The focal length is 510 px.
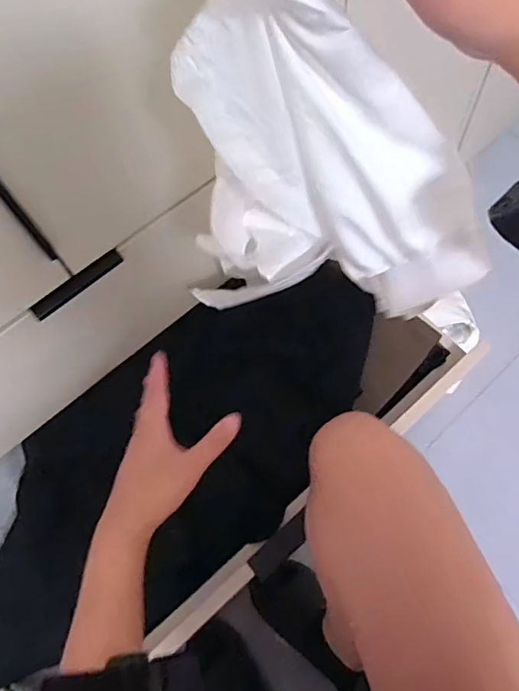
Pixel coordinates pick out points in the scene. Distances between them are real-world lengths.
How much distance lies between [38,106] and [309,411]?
47.6 centimetres

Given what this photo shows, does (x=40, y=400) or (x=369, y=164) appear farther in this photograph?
(x=40, y=400)

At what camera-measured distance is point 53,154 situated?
427 millimetres

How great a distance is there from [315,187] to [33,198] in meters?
0.250

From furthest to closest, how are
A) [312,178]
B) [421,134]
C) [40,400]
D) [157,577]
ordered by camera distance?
[40,400]
[157,577]
[312,178]
[421,134]

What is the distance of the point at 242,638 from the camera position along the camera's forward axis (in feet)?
2.584

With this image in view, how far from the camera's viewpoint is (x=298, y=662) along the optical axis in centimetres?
77.4

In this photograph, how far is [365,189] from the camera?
13.70 inches

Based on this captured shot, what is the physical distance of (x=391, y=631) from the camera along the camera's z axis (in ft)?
1.487

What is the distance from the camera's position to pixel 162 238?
2.225 ft

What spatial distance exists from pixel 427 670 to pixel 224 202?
0.438 metres

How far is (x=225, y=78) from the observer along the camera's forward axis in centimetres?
29.8

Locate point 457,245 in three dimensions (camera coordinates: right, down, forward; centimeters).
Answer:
(15.8, -8.0, 39.7)

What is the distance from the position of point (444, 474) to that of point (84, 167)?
76.0 centimetres

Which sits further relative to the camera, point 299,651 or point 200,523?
point 299,651

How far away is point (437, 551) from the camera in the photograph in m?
0.462

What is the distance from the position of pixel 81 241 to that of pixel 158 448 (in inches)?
9.07

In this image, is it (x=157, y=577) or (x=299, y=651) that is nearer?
(x=157, y=577)

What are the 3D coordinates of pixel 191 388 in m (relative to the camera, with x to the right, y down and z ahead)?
(-0.095, 0.060, 0.721)

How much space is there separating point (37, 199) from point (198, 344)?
0.320 meters

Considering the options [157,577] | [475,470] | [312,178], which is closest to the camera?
[312,178]

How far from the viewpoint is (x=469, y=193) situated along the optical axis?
37.0 centimetres

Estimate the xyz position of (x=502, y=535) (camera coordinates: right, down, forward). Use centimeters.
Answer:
(40.8, 31.9, 84.0)
